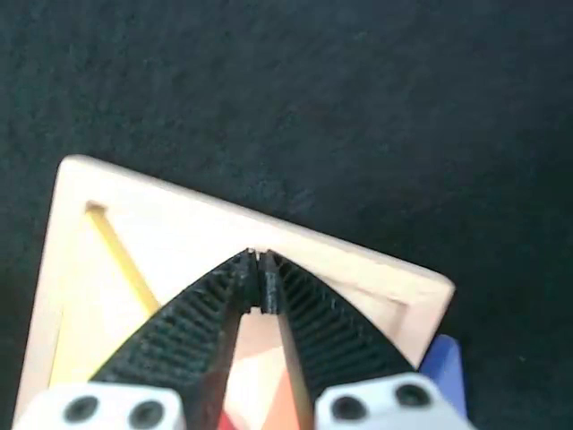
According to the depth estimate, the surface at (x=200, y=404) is 8.3 centimeters from the camera.
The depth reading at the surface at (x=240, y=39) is 11.6 centimeters.
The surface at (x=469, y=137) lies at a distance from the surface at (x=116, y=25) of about 10.6 centimeters.
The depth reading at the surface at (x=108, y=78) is 12.2 centimeters.
